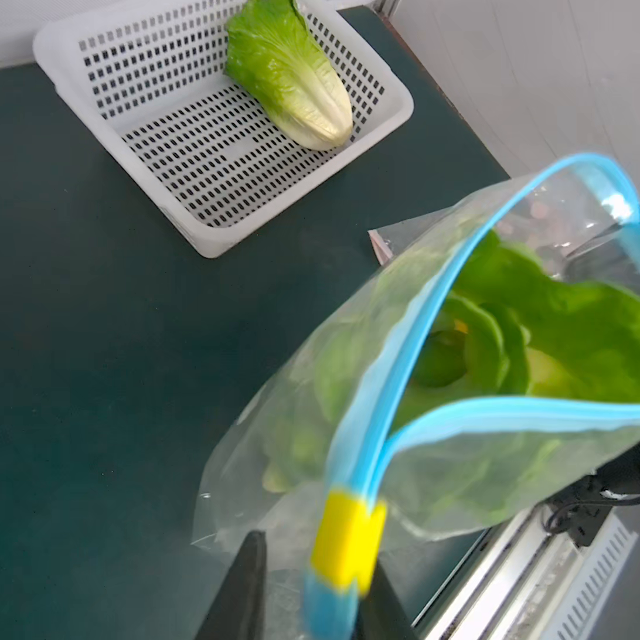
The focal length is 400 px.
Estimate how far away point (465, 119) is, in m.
0.76
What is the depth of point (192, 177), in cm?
47.2
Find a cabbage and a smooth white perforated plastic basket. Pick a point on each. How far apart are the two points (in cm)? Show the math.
Cabbage: pixel (280, 65), depth ≈ 46.6 cm
Smooth white perforated plastic basket: pixel (132, 60), depth ≈ 44.0 cm
Gap in the image plane ≈ 16.4 cm
Depth gap = 46.6 - 44.0 = 2.6 cm
Distance = √(gap in the image plane² + depth gap²) = √(16.4² + 2.6²) = 16.6 cm
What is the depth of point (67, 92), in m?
0.35
